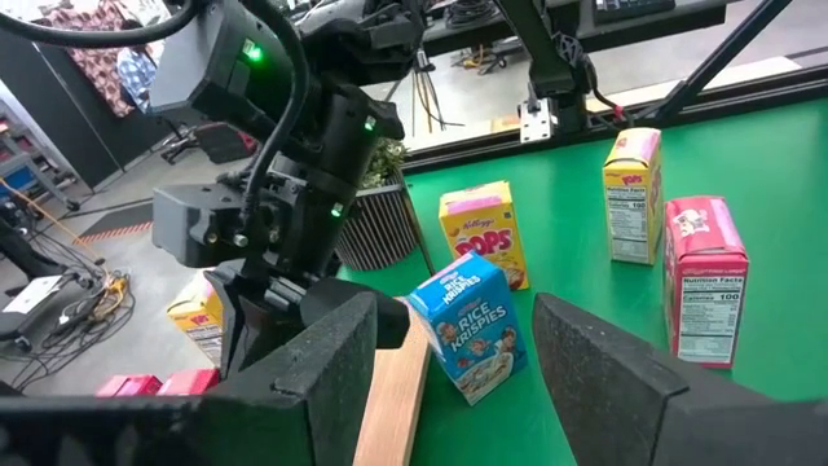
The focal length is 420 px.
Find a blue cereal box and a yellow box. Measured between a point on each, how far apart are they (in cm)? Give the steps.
Blue cereal box: pixel (461, 302), depth ≈ 32.2 cm
Yellow box: pixel (634, 161), depth ≈ 38.5 cm
Difference in the image plane ≈ 20.6 cm
Depth difference = 38.5 - 32.2 = 6.3 cm
Straight-line distance = √(difference in the image plane² + depth difference²) = √(20.6² + 6.3²) = 21.5 cm
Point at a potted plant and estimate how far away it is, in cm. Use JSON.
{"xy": [381, 234], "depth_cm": 55.1}
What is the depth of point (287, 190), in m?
0.248
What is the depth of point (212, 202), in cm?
20.9
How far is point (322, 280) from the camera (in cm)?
23.6
